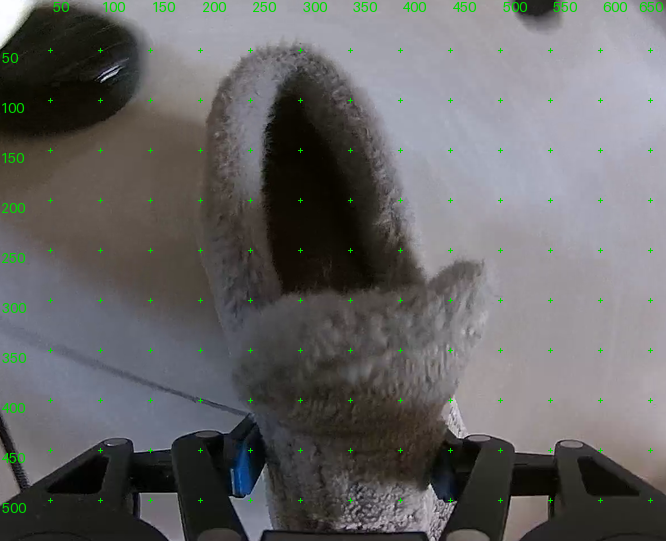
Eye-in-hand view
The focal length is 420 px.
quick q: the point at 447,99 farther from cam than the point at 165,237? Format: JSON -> {"result": true}
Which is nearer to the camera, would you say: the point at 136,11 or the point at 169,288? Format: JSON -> {"result": "point at 169,288"}
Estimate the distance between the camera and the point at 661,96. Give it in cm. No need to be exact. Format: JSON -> {"result_cm": 27}
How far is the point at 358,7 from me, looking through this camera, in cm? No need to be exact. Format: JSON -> {"result_cm": 22}
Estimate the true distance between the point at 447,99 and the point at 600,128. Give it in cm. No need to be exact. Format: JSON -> {"result_cm": 13}
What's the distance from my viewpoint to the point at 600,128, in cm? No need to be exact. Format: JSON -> {"result_cm": 23}
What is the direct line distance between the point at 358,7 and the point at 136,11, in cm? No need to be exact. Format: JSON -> {"result_cm": 14}
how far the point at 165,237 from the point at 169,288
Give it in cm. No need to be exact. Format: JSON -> {"result_cm": 2}
